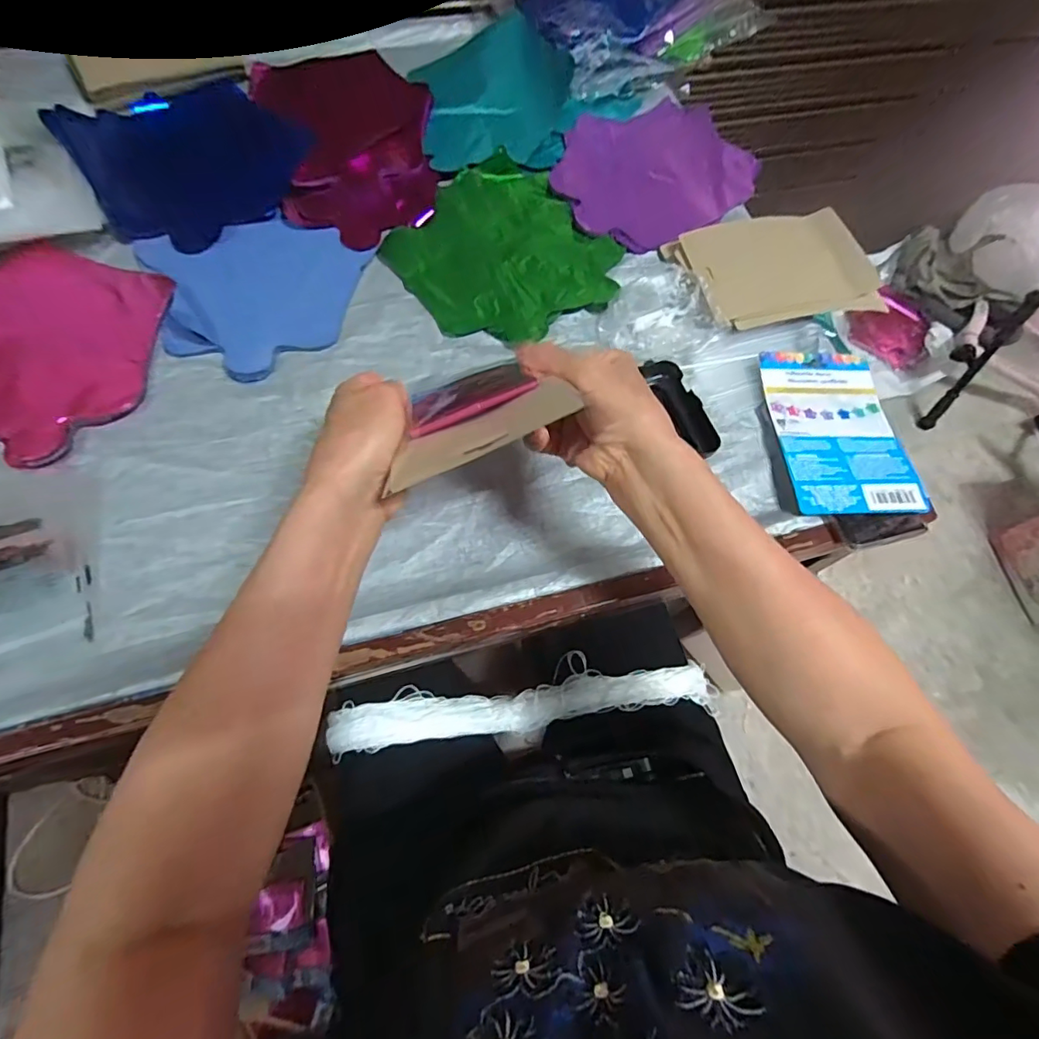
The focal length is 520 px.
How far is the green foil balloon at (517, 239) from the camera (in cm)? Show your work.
Opposite edges: (467, 169), (592, 310)
True size ≈ 21.0 cm
Apparent size = √((592 - 467)² + (310 - 169)²) = 188 px
Depth = focal length × true size / apparent size = 520 × 21.0 / 188 = 58.1 cm
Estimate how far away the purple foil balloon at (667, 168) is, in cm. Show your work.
Opposite edges: (549, 175), (758, 175)
True size ≈ 25.6 cm
Apparent size = 758 - 549 = 209 px
Depth = focal length × true size / apparent size = 520 × 25.6 / 209 = 63.7 cm
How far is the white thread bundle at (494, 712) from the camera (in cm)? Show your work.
Opposite edges: (325, 727), (712, 688)
True size ≈ 42.1 cm
Apparent size = √((712 - 325)² + (727 - 688)²) = 389 px
Depth = focal length × true size / apparent size = 520 × 42.1 / 389 = 56.3 cm
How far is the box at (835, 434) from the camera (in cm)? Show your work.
Opposite edges: (761, 356), (930, 511)
True size ≈ 21.8 cm
Apparent size = √((930 - 761)² + (511 - 356)²) = 229 px
Depth = focal length × true size / apparent size = 520 × 21.8 / 229 = 49.5 cm
